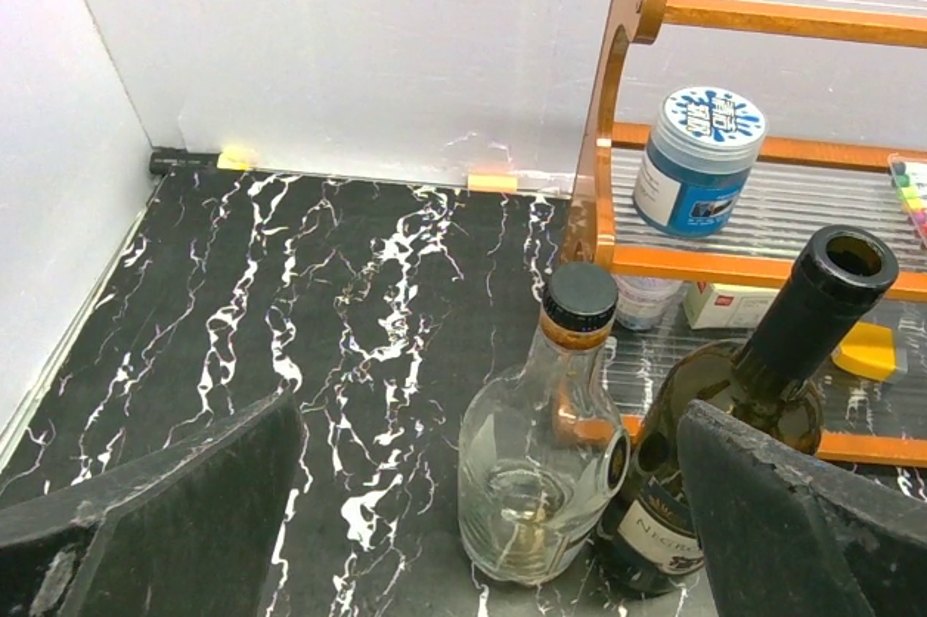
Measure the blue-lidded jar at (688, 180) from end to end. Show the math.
Real span ≈ 9.1 cm
Edges: (666, 232), (727, 90)
Span in the image = √((727 − 666)² + (232 − 90)²) = 155 px
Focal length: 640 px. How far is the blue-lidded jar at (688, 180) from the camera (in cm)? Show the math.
Depth = focal length × real span / span in the image = 640 × 9.1 / 155 = 37.6 cm
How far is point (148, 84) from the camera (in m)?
0.61
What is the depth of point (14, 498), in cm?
43.4
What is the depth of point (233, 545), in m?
0.11
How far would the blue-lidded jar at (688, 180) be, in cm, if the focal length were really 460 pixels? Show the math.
Depth = focal length × real span / span in the image = 460 × 9.1 / 155 = 27.0 cm
